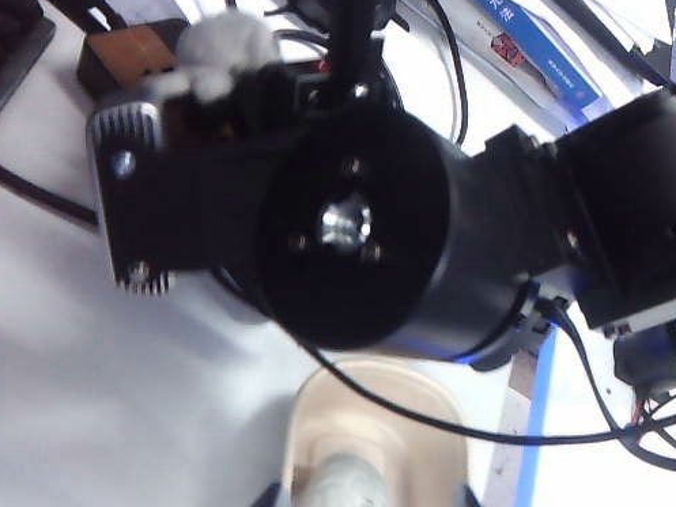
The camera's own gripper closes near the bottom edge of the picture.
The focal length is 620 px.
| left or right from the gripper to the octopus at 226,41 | left |
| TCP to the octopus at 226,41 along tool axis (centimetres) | 26 |
